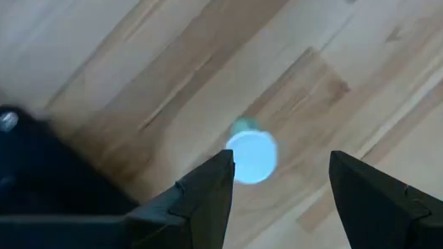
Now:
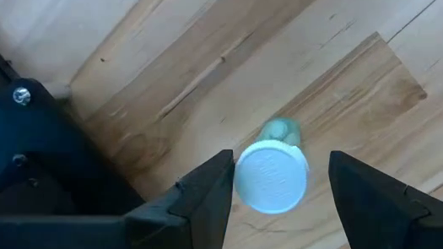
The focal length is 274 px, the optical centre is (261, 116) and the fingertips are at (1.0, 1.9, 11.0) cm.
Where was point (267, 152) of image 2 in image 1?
[248, 137]
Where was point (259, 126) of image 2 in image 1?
[227, 127]
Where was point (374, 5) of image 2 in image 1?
[306, 27]
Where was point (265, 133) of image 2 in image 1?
[238, 129]
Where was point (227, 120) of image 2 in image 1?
[202, 125]
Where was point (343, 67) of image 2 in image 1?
[290, 74]
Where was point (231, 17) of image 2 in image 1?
[199, 40]
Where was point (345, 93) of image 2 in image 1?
[293, 93]
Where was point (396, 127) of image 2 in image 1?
[332, 114]
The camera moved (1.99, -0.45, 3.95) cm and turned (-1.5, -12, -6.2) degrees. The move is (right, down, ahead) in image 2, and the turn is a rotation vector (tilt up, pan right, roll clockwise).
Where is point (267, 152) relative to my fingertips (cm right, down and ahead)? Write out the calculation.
Match in image 1: (248, 137)
Lens distortion: small
Corrected for the turn = (248, 137) rotated by (1.5, 12, 6.2) degrees = (304, 132)
Shift in x = 304 - 267 = 37 px
Pixels from centre = 304 - 261 = 43 px
Depth = (focal length × move right - pixels from centre × move ahead) / shift = (274 × 1.99 - 43 × 3.95) / 37 = (545.26 - 169.85) / 37 = 375.41 / 37 = 10.1 cm
Right of the camera = (x - centre x) × depth / focal length = (267 - 261) × 10.1 / 274 = 0.2 cm
Down from the camera = (y - centre y) × depth / focal length = (152 - 116) × 10.1 / 274 = 1.3 cm
From the fingertips = (right, down, depth) - fingertips = (0.2, 1.3, 10.1) - (1.0, 1.9, 11.0) = (-0.8, -0.6, -0.9) cm
Between the fingers? yes
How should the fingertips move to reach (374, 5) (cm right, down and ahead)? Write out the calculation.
Match in image 1: (306, 27)
Lens distortion: small
Corrected for the turn = (306, 27) rotated by (1.5, 12, 6.2) degrees = (379, 22)
Shift in y = 22 - 5 = 17 px
Pixels from centre = 22 - 116 = -94 px
Depth = (focal length × move down - pixels from centre × move ahead) / shift = (274 × (-0.45) - (-94) × 3.95) / 17 = (-123.3 - (-371.3)) / 17 = 248 / 17 = 14.6 cm
Right of the camera = (x - centre x) × depth / focal length = (374 - 261) × 14.6 / 274 = 6.0 cm
Down from the camera = (y - centre y) × depth / focal length = (5 - 116) × 14.6 / 274 = -5.9 cm
From the fingertips = (right, down, depth) - fingertips = (6.0, -5.9, 14.6) - (1.0, 1.9, 11.0) = (5.0, -7.8, 3.6) cm
Between the fingers? no
